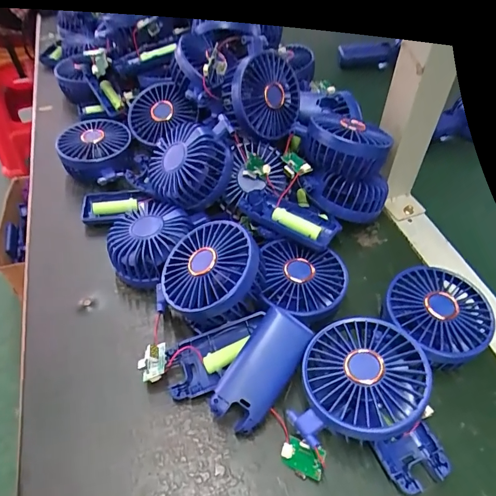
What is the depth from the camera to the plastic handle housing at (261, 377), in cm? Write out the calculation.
Edge pixels: (306, 325), (235, 432)
Actual size across the line of sight ≈ 9.8 cm
Size in the image = √((306 - 235)² + (432 - 325)²) = 128 px
Focal length ≈ 410 px
Distance from the camera = focal length × actual size / size in the image = 410 × 9.8 / 128 = 31.4 cm
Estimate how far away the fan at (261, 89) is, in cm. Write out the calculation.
Edge pixels: (269, 48), (269, 142)
Actual size across the line of sight ≈ 10.2 cm
Size in the image = 142 - 48 = 94 px
Distance from the camera = focal length × actual size / size in the image = 410 × 10.2 / 94 = 44.5 cm
